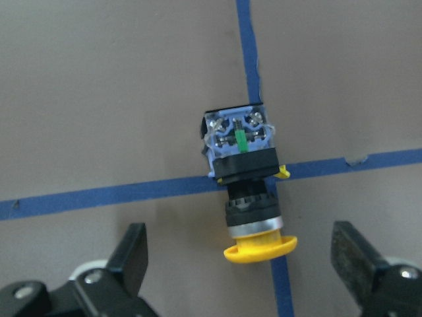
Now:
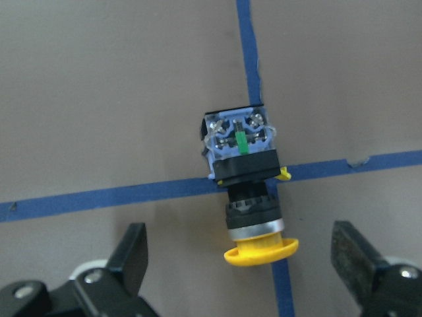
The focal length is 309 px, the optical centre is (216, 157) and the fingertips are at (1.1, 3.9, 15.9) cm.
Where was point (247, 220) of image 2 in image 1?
[246, 217]
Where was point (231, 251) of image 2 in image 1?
[230, 248]
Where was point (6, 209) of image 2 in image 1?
[8, 206]
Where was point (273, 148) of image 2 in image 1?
[273, 146]
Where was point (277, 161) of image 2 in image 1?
[276, 159]
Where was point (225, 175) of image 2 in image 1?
[225, 173]
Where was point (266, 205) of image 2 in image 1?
[265, 203]
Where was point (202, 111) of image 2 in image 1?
[202, 110]
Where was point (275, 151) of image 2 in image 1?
[274, 149]
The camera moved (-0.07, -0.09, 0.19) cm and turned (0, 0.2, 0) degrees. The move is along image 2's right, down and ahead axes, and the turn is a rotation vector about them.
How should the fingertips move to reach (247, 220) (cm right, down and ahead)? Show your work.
Match in image 1: (246, 217)
Lens distortion: small
Without the rotation = (246, 217) rotated by (0, -0.2, 0) degrees = (245, 217)
Disparity in y = 217 − 220 = -3 px, too small to triangulate
Depth ≈ 15.1 cm
Right of the camera = (x − centre x) × depth / focal length = (247 − 216) × 15.1 / 309 = 1.5 cm
Down from the camera = (y − centre y) × depth / focal length = (220 − 157) × 15.1 / 309 = 3.1 cm
From the fingertips = (right, down, depth) − fingertips = (1.5, 3.1, 15.1) − (1.1, 3.9, 15.9) = (0.4, -0.8, -0.8) cm
Would the fingertips close on that exact spot? yes
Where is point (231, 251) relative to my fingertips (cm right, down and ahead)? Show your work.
Match in image 1: (230, 248)
Lens distortion: small
Without the rotation = (230, 248) rotated by (0, -0.2, 0) degrees = (229, 248)
Disparity in y = 248 − 251 = -3 px, too small to triangulate
Depth ≈ 16.2 cm
Right of the camera = (x − centre x) × depth / focal length = (231 − 216) × 16.2 / 309 = 0.8 cm
Down from the camera = (y − centre y) × depth / focal length = (251 − 157) × 16.2 / 309 = 4.9 cm
From the fingertips = (right, down, depth) − fingertips = (0.8, 4.9, 16.2) − (1.1, 3.9, 15.9) = (-0.3, 1.0, 0.3) cm
Would the fingertips close on that exact spot? maybe
